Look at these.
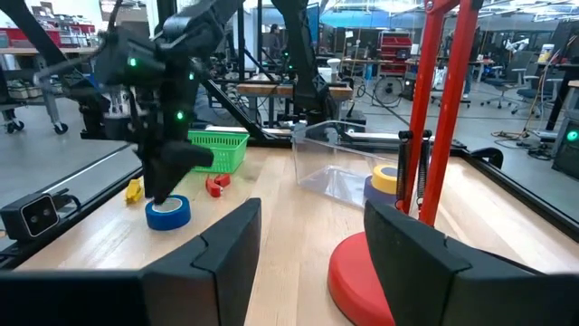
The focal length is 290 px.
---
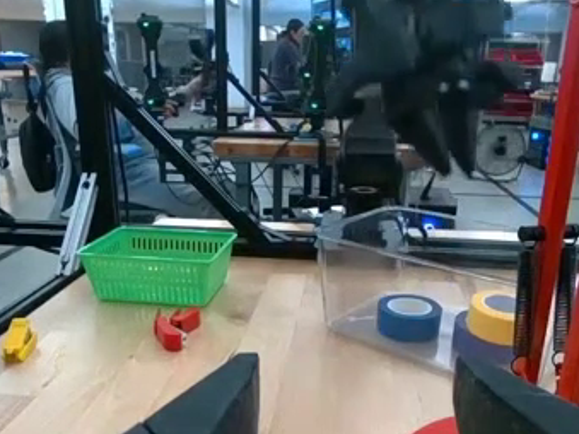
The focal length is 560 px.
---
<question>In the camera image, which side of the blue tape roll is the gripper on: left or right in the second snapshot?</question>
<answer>left</answer>
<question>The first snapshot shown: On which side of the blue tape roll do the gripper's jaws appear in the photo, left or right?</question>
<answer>right</answer>
